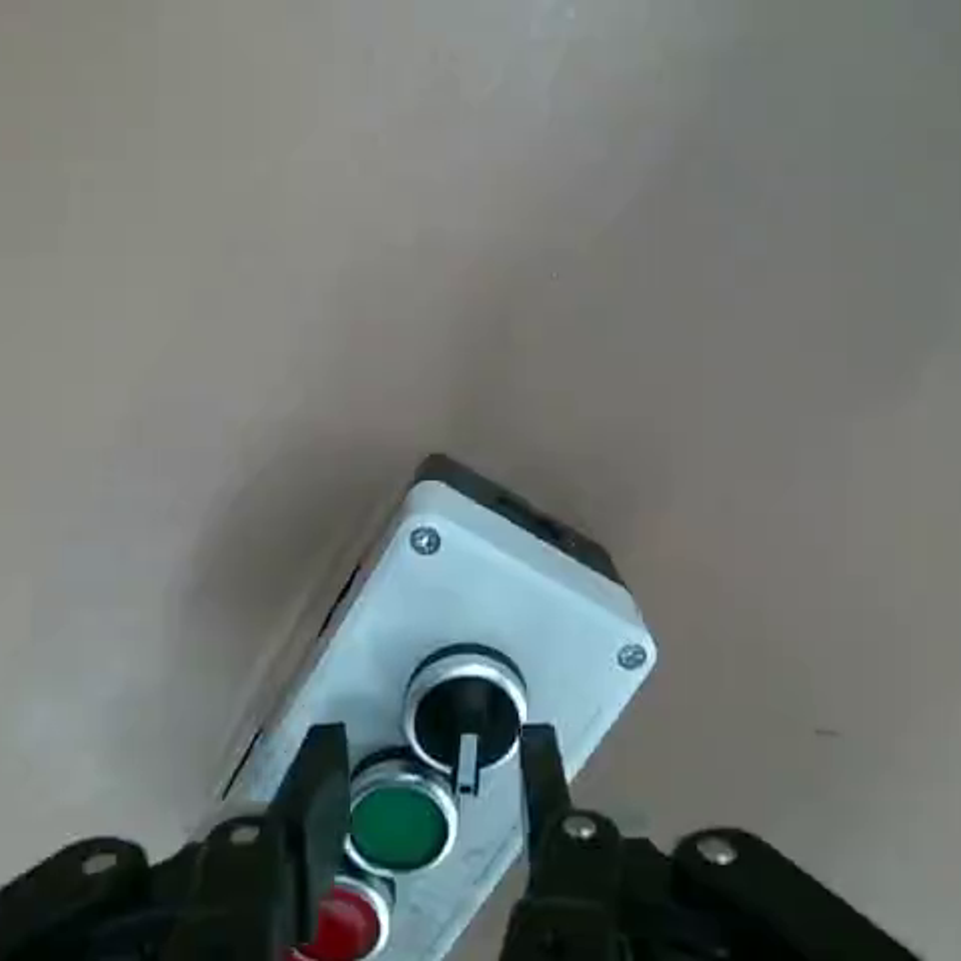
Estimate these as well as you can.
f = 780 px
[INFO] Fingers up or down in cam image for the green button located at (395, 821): down
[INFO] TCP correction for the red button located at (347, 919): left 24 mm, down 54 mm
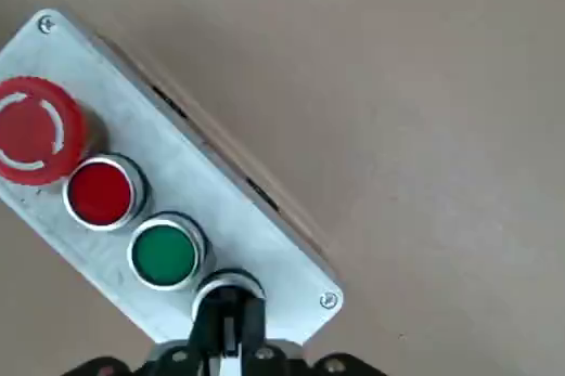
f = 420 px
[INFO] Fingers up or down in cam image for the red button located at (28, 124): up
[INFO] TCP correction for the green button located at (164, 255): left 28 mm, up 22 mm
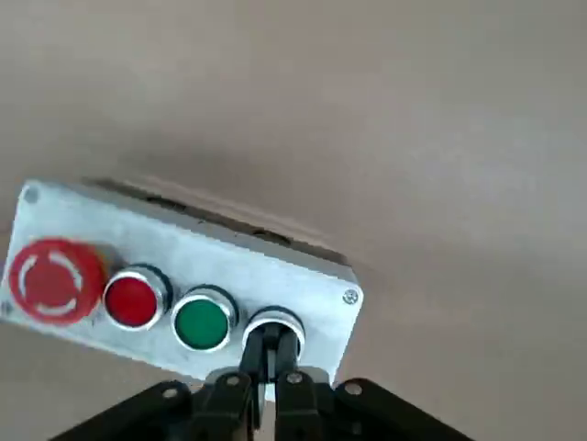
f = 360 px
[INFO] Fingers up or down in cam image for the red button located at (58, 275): up
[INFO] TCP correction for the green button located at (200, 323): left 33 mm, up 9 mm
